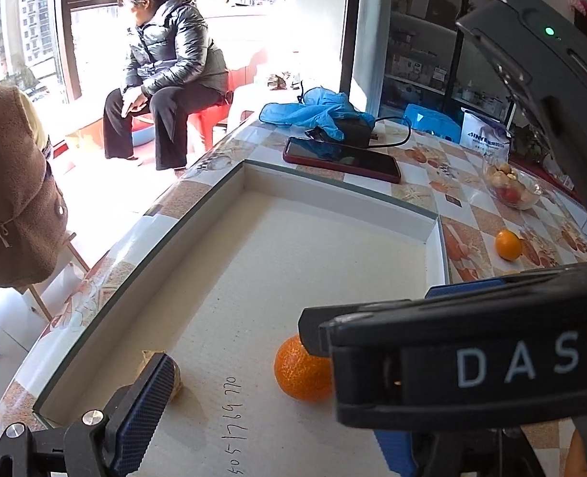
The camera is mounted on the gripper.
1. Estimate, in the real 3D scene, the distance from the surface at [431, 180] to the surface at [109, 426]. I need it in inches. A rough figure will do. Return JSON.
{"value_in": 18}
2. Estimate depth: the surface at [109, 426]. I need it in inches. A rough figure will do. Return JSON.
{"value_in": 2}
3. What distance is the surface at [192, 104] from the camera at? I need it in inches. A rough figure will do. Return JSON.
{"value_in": 46}
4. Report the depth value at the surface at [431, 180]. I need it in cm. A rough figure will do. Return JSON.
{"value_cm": 40}
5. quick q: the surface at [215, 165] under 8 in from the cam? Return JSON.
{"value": false}
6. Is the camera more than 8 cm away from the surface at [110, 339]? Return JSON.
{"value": true}
